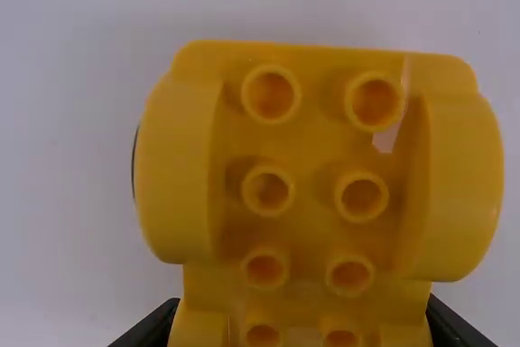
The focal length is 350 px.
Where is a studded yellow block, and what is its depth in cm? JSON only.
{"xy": [311, 193], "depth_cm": 6.6}
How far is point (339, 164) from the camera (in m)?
0.065
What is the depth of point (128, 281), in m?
0.124
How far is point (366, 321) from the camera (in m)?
0.077
